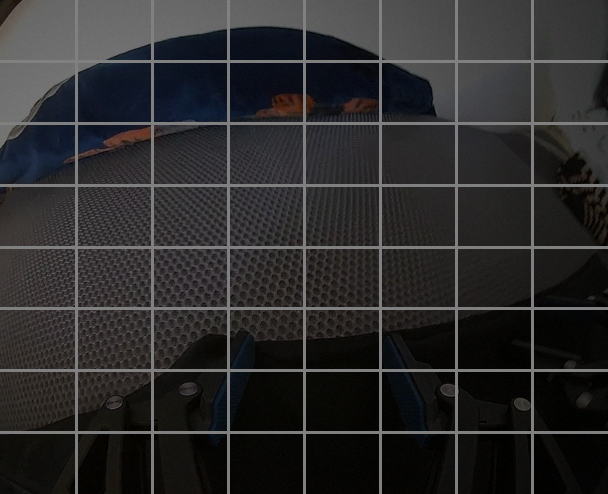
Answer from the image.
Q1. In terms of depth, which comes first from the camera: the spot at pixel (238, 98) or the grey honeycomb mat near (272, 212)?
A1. the grey honeycomb mat near (272, 212)

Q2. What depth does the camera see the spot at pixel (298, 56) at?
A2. ~250mm

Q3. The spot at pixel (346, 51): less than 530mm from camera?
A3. yes

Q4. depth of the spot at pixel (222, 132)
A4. ~264mm

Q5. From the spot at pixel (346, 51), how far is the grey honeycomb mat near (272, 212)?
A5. ~249mm

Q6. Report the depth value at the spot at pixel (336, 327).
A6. ~140mm

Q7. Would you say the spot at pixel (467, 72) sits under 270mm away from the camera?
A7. no

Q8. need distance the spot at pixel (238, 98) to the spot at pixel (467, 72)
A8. ~463mm

